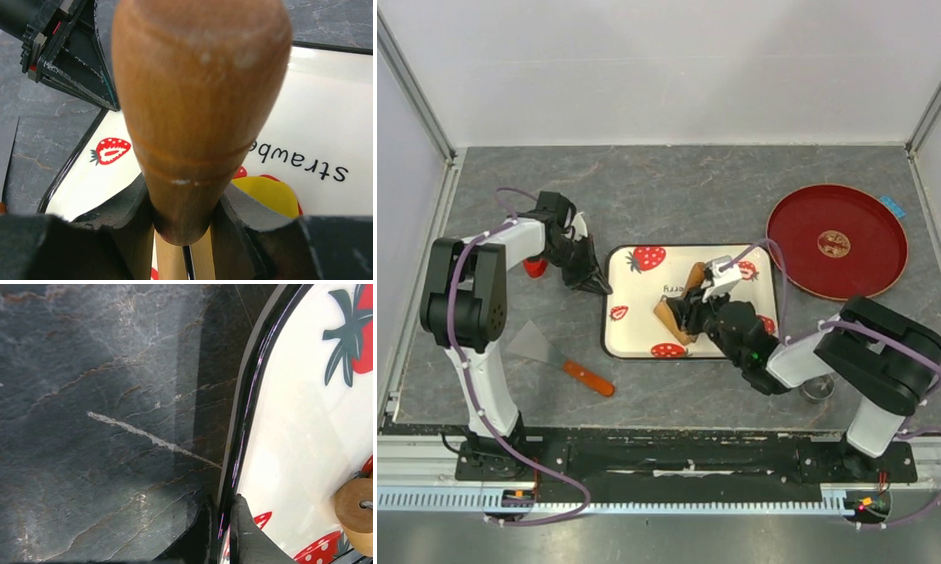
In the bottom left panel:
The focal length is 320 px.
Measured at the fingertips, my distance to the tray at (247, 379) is 63 mm.
